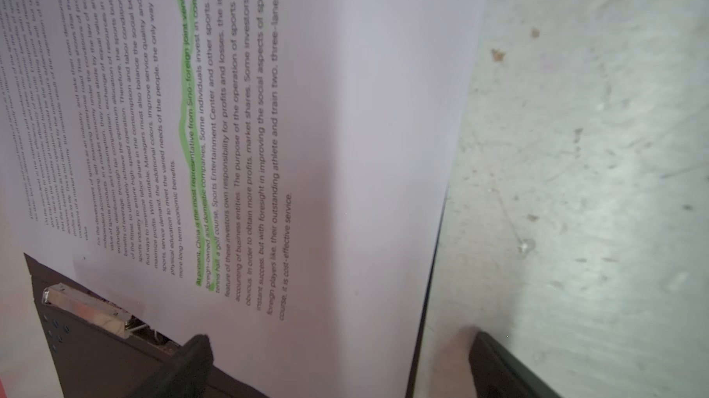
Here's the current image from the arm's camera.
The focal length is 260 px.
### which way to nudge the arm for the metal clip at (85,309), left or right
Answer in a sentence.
It's left for the metal clip at (85,309).

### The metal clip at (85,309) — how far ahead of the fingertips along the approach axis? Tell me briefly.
0.072 m forward.

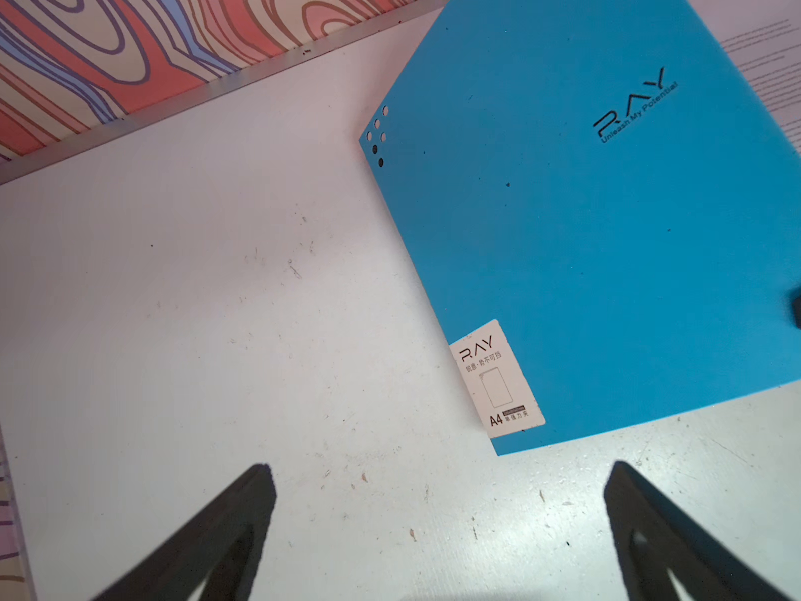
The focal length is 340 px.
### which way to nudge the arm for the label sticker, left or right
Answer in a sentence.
It's right for the label sticker.

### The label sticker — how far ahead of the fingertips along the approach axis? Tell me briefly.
0.155 m forward.

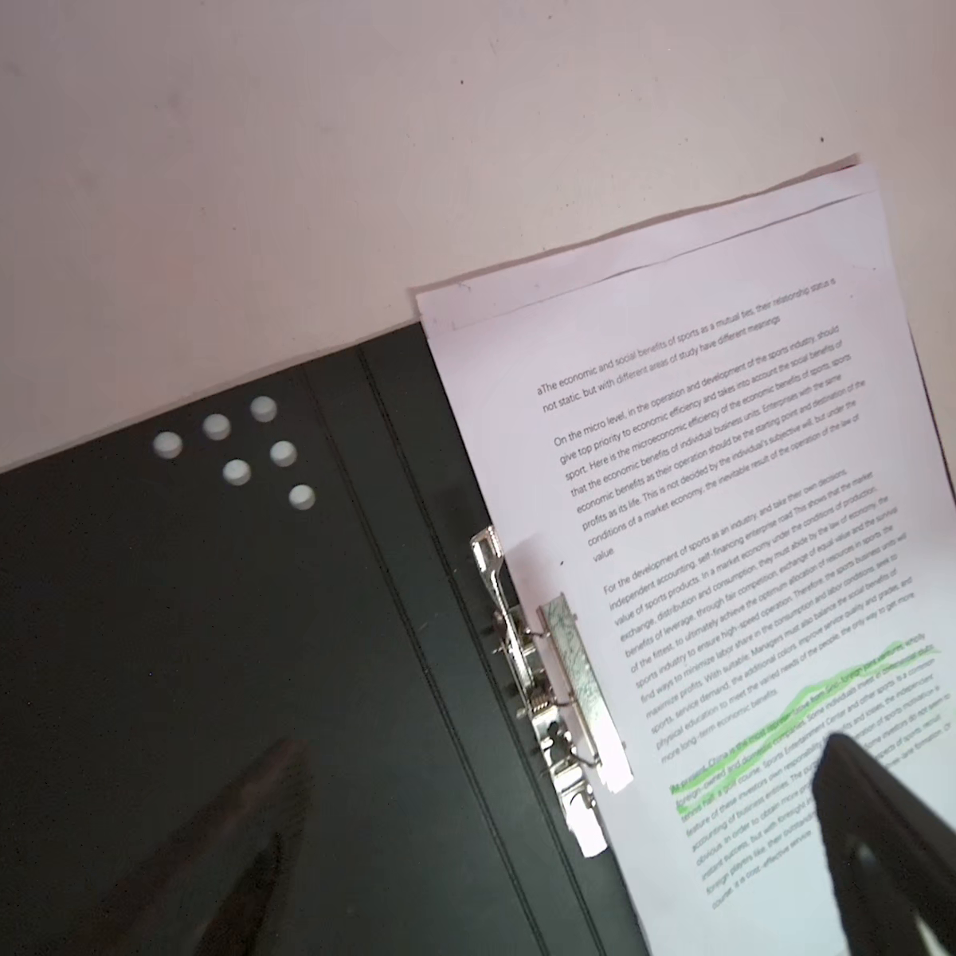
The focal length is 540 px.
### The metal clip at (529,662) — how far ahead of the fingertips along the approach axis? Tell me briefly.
0.090 m forward.

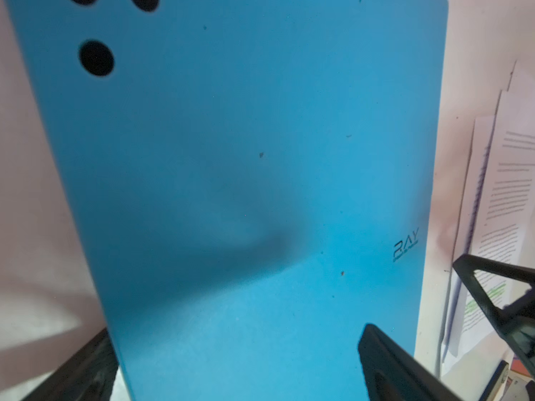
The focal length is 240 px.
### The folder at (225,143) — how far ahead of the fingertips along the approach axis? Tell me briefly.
0.032 m forward.

